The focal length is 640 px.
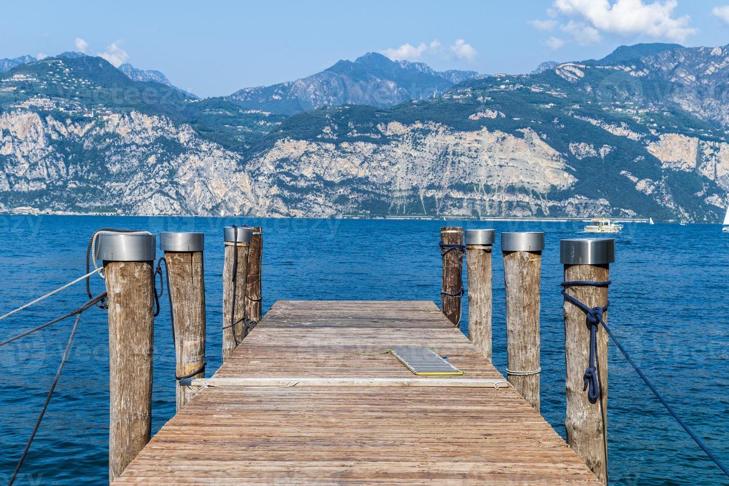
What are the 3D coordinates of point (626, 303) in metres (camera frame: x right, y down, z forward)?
(16.72, 3.84, 40.92)

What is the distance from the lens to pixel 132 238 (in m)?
5.48

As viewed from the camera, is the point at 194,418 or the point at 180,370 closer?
the point at 194,418

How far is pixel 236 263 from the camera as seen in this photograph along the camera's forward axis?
1118 cm

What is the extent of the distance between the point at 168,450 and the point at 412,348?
196 inches

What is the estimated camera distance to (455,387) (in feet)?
24.7

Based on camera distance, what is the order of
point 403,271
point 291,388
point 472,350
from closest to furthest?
point 291,388 → point 472,350 → point 403,271

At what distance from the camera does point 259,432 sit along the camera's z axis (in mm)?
5750

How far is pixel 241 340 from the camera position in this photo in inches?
509

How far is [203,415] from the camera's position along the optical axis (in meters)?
6.23

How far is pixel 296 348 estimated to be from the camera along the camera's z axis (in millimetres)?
9819

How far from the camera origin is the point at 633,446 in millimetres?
14674

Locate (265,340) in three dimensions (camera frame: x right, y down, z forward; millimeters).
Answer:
(-1617, 1600, 10455)

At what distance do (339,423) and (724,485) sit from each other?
1044 centimetres

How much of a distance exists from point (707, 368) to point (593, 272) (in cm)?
2077

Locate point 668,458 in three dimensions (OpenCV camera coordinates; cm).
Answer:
(660, 470, 1399)

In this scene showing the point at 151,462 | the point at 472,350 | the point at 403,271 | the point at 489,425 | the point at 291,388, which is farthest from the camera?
the point at 403,271

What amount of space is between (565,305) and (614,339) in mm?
471

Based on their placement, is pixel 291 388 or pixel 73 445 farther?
pixel 73 445

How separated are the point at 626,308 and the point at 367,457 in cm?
3666

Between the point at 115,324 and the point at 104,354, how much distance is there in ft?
64.8

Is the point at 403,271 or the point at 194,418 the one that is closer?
the point at 194,418

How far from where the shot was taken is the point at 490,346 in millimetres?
11172
